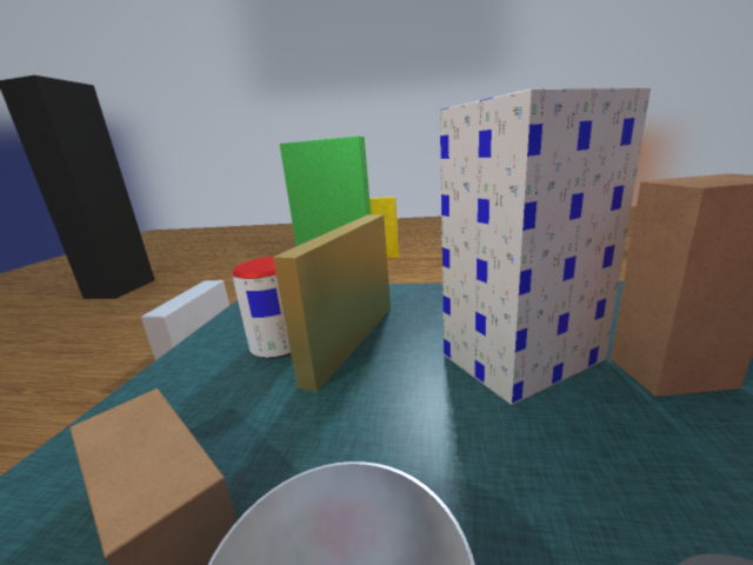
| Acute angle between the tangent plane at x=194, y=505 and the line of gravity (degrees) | 1° |
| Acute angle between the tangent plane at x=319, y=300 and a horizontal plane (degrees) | 90° |
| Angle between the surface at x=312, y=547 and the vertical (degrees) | 34° |
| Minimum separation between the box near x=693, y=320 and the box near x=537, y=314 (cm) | 0.4 cm |
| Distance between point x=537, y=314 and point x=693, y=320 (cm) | 12.5 cm |
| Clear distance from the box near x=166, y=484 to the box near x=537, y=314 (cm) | 23.5 cm |
